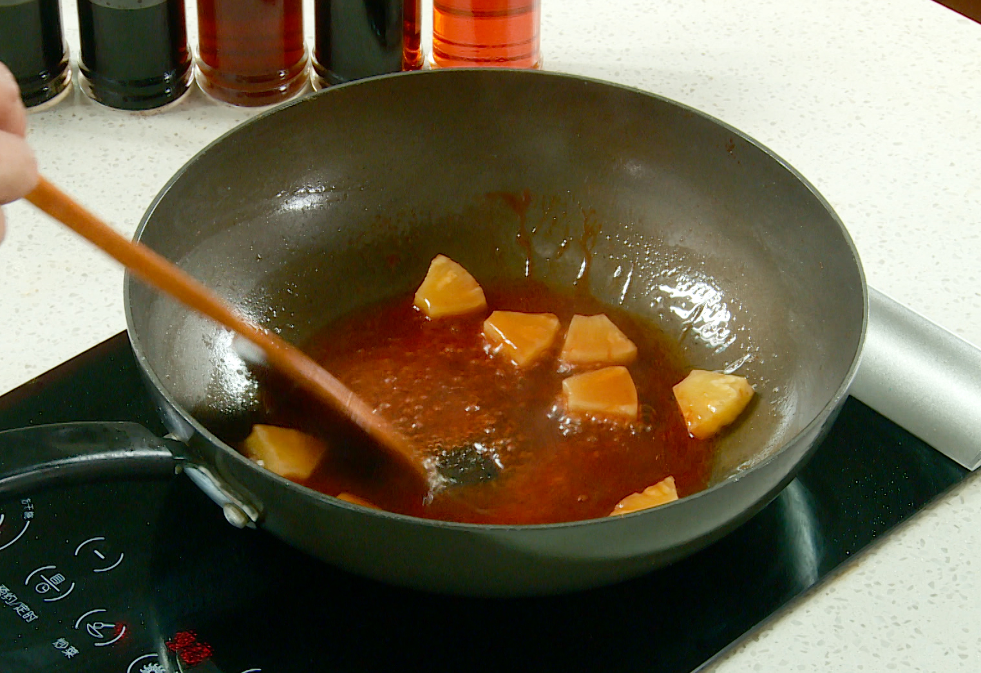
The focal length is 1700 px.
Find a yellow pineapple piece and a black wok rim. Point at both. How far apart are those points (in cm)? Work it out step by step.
Yellow pineapple piece: at (285, 450), depth ≈ 72.6 cm
Black wok rim: at (499, 527), depth ≈ 58.8 cm
Gap in the image plane ≈ 9.3 cm
Depth gap = 72.6 − 58.8 = 13.8 cm
Total distance = √(gap in the image plane² + depth gap²) = √(9.3² + 13.8²) = 16.6 cm
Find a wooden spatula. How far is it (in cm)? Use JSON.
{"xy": [234, 322], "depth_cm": 67.7}
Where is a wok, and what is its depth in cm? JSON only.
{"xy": [579, 223], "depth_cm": 85.5}
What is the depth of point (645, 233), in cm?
84.3
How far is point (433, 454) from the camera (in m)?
0.74
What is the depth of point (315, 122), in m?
0.81
